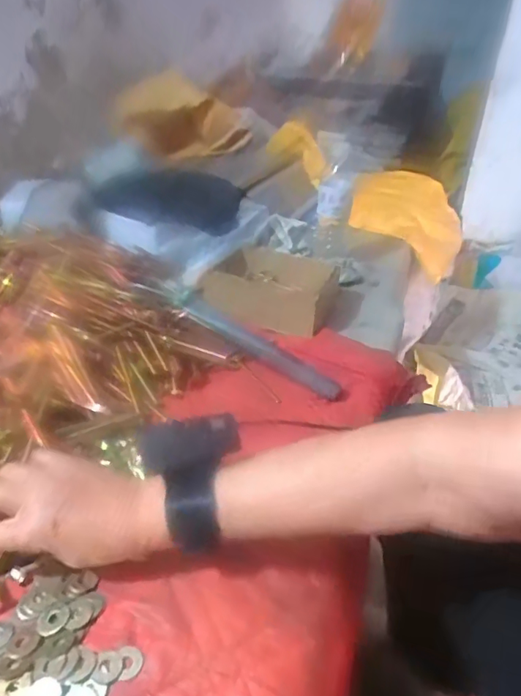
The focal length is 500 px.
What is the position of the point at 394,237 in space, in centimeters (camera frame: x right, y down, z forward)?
(29.2, -23.9, 108.2)

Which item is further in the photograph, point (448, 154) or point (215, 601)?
point (448, 154)

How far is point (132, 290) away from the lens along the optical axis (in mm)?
633

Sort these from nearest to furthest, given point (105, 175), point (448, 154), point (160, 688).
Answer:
point (160, 688) < point (105, 175) < point (448, 154)

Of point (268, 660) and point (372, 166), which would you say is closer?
point (268, 660)

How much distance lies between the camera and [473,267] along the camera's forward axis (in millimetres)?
1686

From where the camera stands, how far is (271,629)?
361 mm

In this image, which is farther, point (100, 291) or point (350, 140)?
point (350, 140)

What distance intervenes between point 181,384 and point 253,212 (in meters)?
0.41

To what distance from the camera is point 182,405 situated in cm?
59.6

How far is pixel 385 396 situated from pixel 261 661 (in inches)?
13.80

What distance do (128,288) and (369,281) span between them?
452mm

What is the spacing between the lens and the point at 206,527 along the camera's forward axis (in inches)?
14.24

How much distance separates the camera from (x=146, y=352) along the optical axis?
24.15 inches

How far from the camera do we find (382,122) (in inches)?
79.98

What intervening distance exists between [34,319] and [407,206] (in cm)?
92.9

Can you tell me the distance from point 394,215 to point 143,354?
0.80 meters

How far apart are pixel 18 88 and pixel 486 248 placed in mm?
1530

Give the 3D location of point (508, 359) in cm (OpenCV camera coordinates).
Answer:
(75.3, 3.4, 151.3)

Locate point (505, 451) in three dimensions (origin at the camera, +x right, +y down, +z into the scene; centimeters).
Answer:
(13.8, 5.8, 28.0)

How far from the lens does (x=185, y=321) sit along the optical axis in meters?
0.66

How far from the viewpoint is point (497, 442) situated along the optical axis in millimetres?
287

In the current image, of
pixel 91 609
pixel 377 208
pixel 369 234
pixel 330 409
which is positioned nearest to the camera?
pixel 91 609
